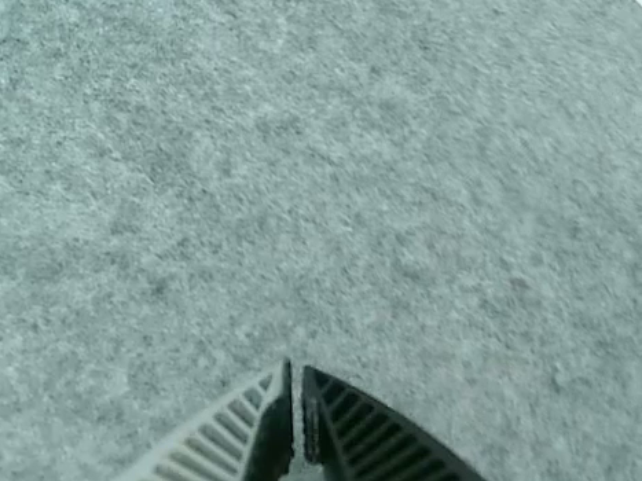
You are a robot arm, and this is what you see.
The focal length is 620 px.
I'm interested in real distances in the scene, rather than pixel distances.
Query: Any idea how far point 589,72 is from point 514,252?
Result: I'd say 8.1 cm.
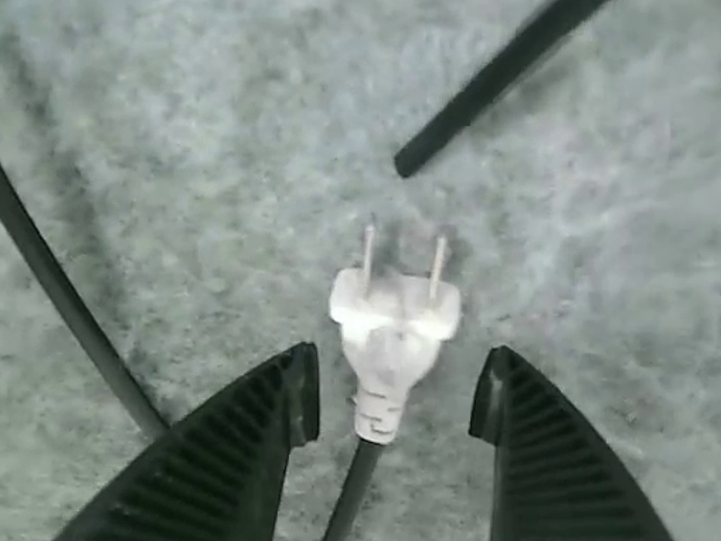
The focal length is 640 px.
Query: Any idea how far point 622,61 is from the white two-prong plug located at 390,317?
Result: I'd say 6.3 cm.
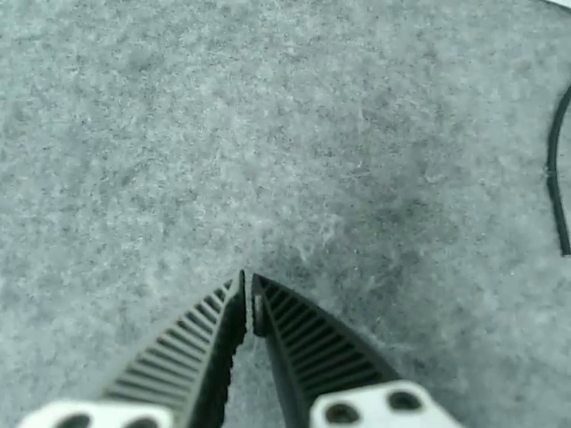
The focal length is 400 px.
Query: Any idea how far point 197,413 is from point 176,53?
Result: I'd say 14.3 cm.
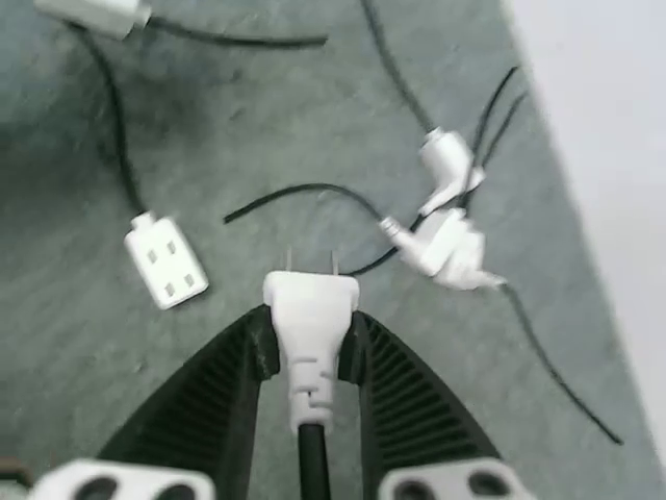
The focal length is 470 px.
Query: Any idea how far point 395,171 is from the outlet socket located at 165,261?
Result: I'd say 19.7 cm.
